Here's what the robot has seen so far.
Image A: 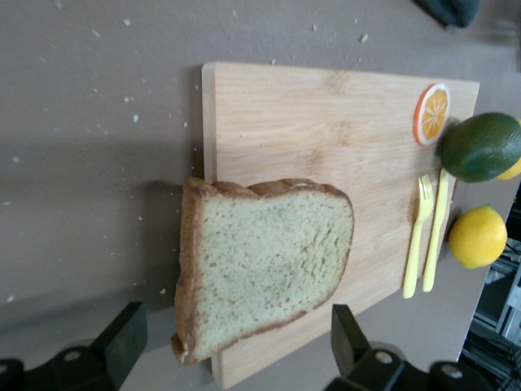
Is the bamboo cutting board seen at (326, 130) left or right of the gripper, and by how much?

Right by 5.8 cm.

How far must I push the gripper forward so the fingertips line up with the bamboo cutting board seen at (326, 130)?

Approximately 7.8 cm.

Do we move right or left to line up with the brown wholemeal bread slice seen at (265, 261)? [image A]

Right.

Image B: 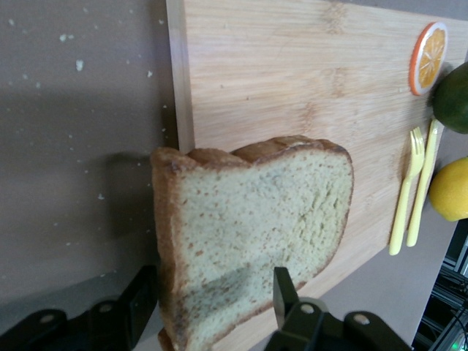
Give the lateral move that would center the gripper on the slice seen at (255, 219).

Right by 2.1 cm.

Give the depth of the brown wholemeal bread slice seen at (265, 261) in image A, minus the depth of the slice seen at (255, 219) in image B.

6.3 cm.

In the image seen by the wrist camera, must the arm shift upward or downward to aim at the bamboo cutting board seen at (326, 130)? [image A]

Up.

